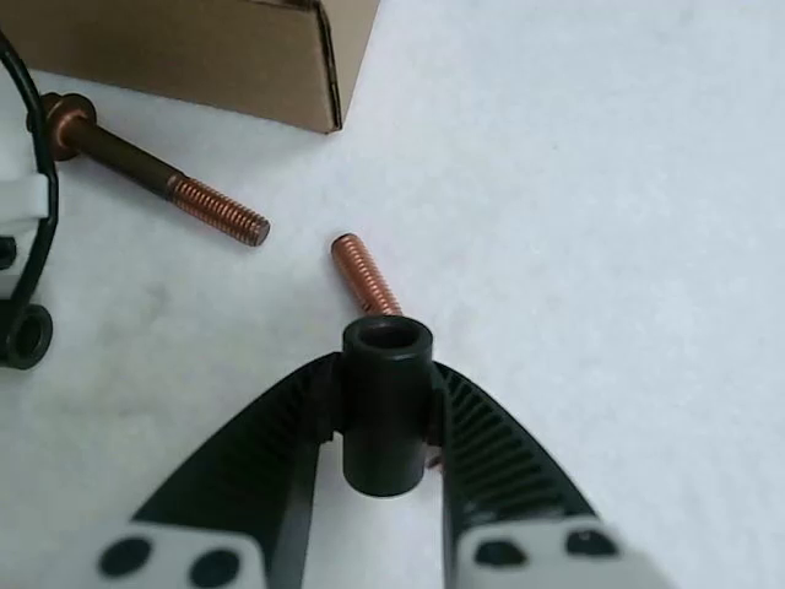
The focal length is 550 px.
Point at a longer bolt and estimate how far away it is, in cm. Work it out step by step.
Location: (161, 171)
Edge pixels: (48, 113), (240, 242)
Apparent size = sqrt((240 - 48)**2 + (242 - 113)**2) = 231 px
Physical size ~ 6.4 cm
Depth = focal length * physical size / apparent size = 550 * 6.4 / 231 = 15.2 cm
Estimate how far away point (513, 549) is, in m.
0.07
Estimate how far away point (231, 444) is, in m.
0.10
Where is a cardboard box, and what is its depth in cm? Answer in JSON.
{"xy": [244, 54], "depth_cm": 14.4}
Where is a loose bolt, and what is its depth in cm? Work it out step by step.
Location: (364, 273)
Edge pixels: (349, 288), (379, 270)
Apparent size = sqrt((379 - 349)**2 + (288 - 270)**2) = 35 px
Physical size ~ 1.0 cm
Depth = focal length * physical size / apparent size = 550 * 1.0 / 35 = 15.7 cm
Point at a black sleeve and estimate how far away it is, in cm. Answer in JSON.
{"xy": [386, 417], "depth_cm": 12.1}
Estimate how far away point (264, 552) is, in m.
0.07
